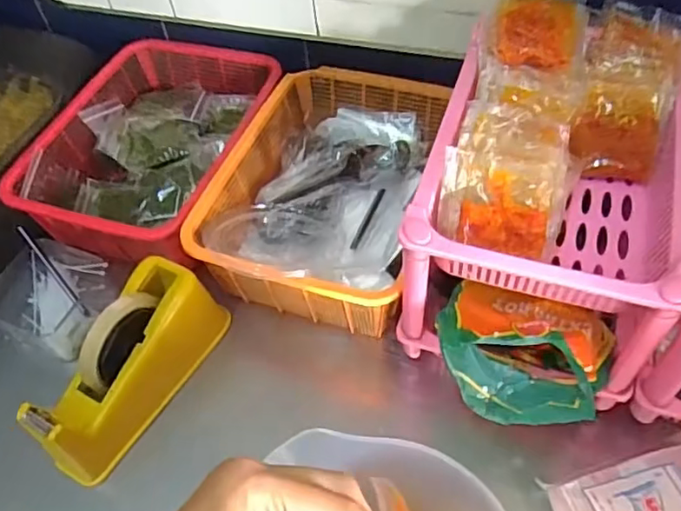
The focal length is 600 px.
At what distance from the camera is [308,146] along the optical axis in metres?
0.700

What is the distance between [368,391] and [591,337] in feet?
0.801

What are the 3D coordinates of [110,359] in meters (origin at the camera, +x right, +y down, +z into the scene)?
(-0.200, 0.090, 0.513)

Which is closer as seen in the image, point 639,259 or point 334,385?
point 639,259

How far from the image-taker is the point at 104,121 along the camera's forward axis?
743mm

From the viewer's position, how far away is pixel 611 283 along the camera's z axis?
0.406m

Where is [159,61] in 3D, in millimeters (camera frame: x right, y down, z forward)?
(-242, -259, 790)

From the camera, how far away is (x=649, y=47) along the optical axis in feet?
1.783

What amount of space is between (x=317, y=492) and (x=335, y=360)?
402 mm

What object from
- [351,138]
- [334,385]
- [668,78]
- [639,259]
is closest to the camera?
[639,259]

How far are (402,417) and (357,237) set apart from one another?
0.193 metres

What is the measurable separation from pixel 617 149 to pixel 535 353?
0.190 meters

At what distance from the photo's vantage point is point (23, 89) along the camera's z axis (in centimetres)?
80.8

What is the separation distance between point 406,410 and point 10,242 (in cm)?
48.3

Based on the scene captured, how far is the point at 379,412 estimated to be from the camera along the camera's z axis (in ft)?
2.062

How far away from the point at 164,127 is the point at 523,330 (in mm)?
528

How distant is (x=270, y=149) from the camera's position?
685 millimetres

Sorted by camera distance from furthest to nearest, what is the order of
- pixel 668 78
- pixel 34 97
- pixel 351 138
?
1. pixel 34 97
2. pixel 351 138
3. pixel 668 78

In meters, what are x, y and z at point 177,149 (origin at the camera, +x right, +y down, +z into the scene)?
(-0.205, -0.134, 0.746)

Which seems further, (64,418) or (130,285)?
(130,285)

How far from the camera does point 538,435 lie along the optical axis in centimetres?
56.6

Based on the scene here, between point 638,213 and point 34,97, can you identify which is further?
point 34,97

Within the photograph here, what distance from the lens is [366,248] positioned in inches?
24.95
